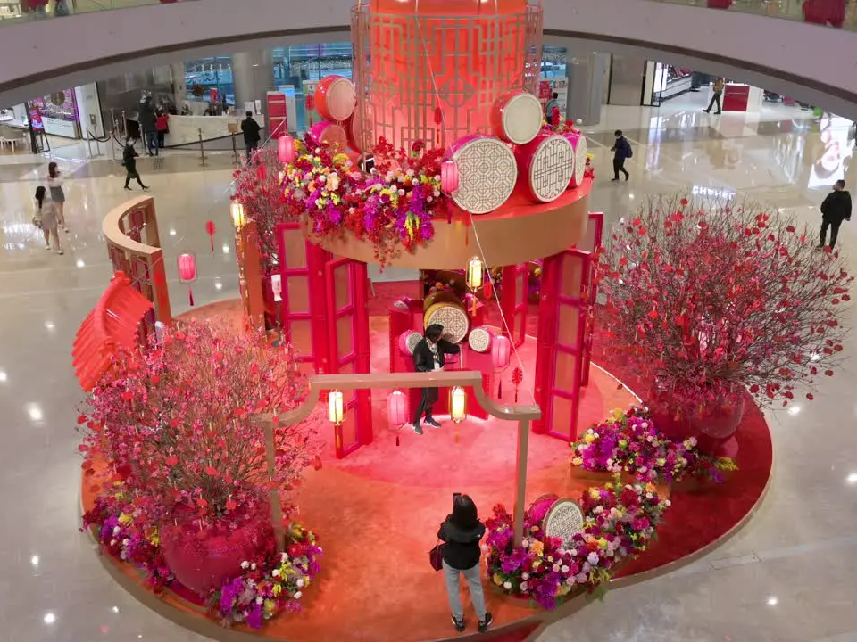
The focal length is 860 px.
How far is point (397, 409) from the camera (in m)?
6.758
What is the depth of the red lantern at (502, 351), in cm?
738.3
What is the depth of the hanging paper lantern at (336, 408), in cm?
664.8
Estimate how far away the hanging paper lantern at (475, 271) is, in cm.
715.6
